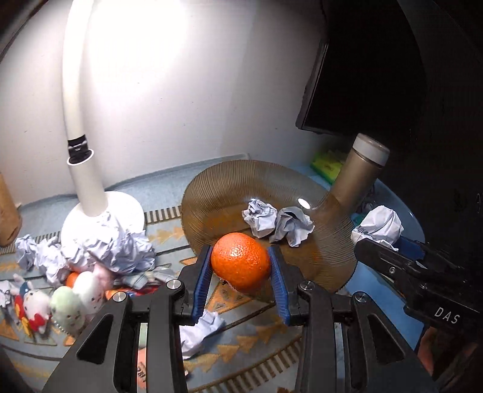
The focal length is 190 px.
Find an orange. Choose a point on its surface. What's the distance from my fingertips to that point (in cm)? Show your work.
Where the fingertips would meet: pixel (239, 250), depth ≈ 13.1 cm
Orange: pixel (240, 261), depth ≈ 9.8 cm
Forward = object depth - fingertip depth = 9.8 - 13.1 = -3.3 cm
Right of the fingertips ≈ 0.1 cm
Down from the fingertips ≈ -0.2 cm
Total distance = √(forward² + right² + down²) = √((-3.3)² + 0.1² + (-0.2)²) = 3.3 cm
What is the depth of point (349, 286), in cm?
26.1
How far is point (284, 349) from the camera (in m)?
0.172
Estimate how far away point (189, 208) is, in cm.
24.6
